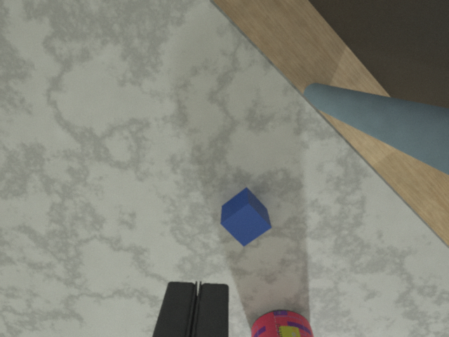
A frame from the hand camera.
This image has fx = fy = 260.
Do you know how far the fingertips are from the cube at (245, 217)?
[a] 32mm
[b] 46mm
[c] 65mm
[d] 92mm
d
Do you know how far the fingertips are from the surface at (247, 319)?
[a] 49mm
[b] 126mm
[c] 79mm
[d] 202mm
d
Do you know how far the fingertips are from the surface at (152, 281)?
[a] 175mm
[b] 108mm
a
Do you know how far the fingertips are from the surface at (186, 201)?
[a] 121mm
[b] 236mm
a
